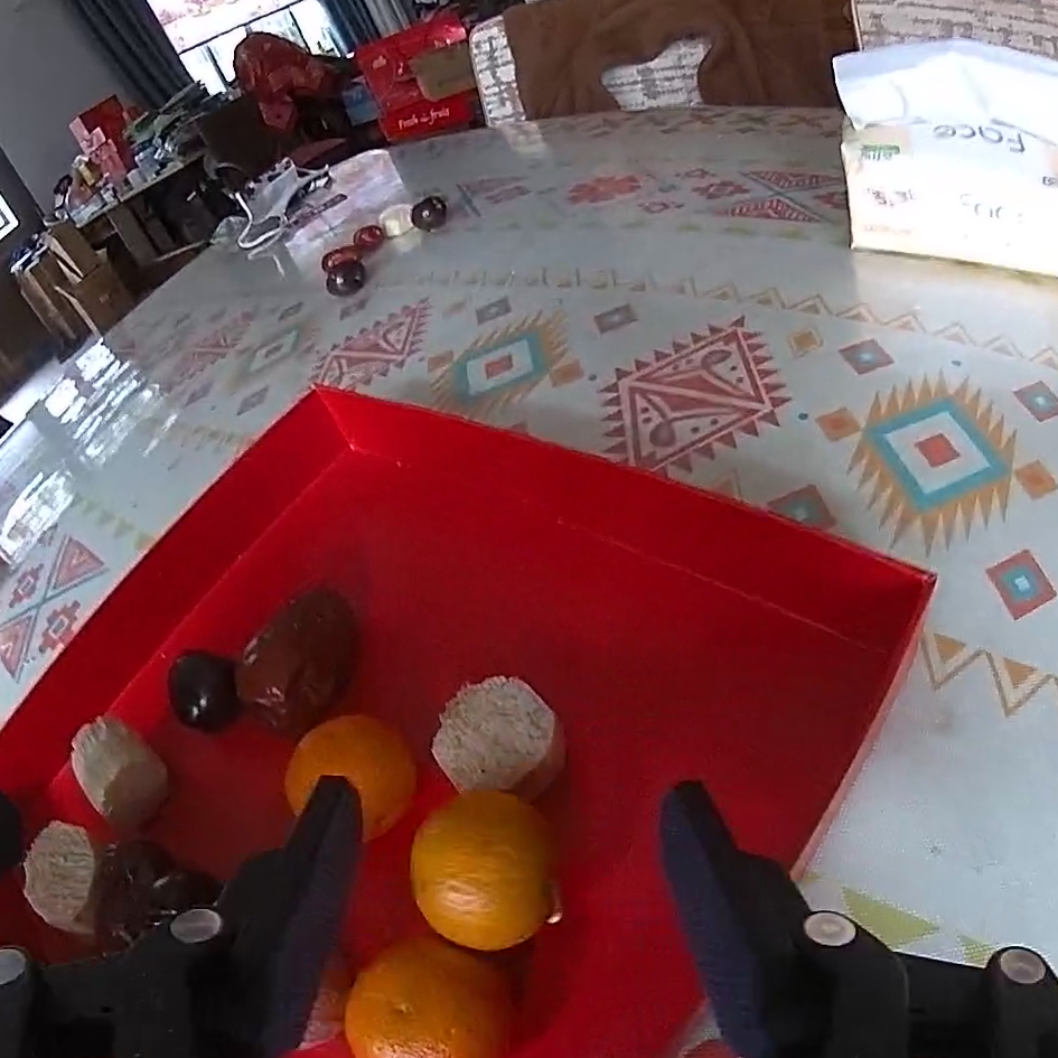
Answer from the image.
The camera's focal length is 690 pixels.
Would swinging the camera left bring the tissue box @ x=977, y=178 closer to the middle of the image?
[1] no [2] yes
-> 1
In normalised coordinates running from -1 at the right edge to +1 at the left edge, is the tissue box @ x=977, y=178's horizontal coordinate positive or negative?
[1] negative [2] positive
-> 1
